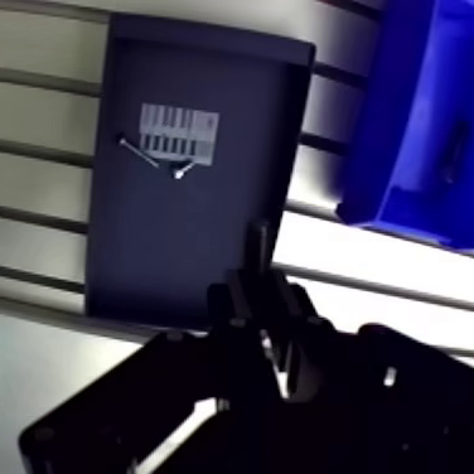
(1) Say the depth of the blue bin.
Solution: approximately 11.4 inches
(2) Judging from the image, how far is the dark tray located at [184, 66] from the white label located at [175, 129]?
Solution: approximately 1.7 inches
(3) How long is the white label, measured along its longest visible side?
Solution: approximately 2.0 inches
(4) What's the actual width across the white label?
Solution: approximately 1.4 inches
(5) What depth would a depth sensor at the camera report for the white label?
Solution: approximately 12.3 inches
